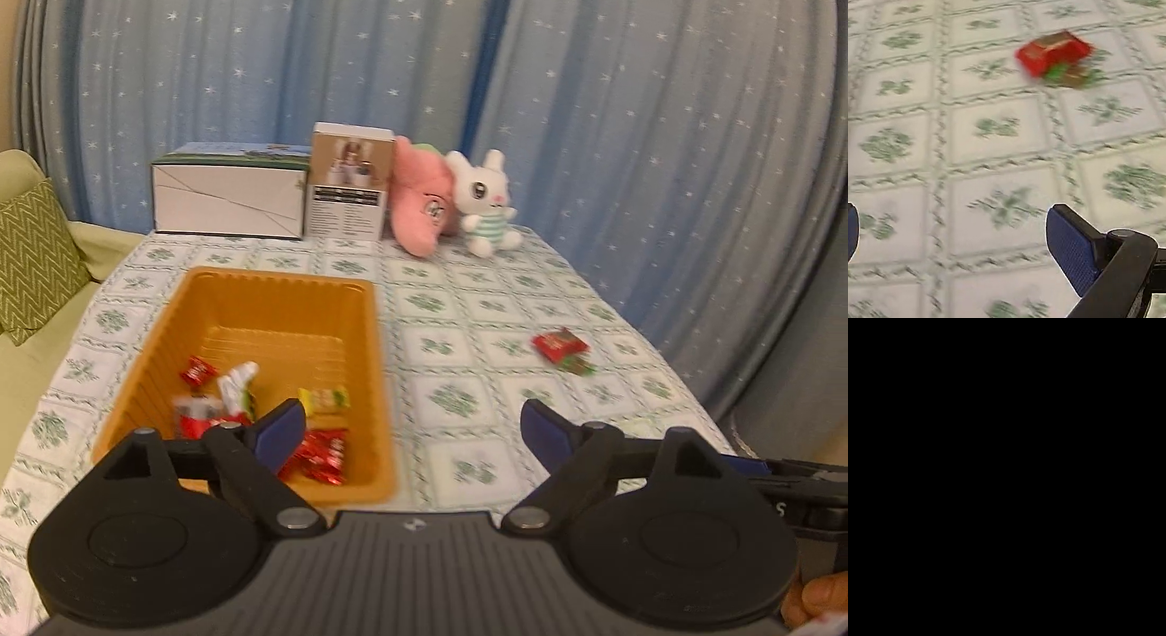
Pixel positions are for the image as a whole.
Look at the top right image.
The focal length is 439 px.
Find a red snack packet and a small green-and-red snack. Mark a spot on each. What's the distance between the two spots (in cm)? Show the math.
Red snack packet: pixel (1051, 53), depth ~ 41.1 cm
Small green-and-red snack: pixel (1071, 76), depth ~ 40.0 cm
Gap in the image plane ~ 2.9 cm
Depth gap = 41.1 - 40.0 = 1.1 cm
Straight-line distance = sqrt(gap in the image plane**2 + depth gap**2) = sqrt(2.9**2 + 1.1**2) = 3.1 cm
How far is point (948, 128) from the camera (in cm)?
39.8
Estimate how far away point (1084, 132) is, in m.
0.356
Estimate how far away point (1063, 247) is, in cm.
11.5
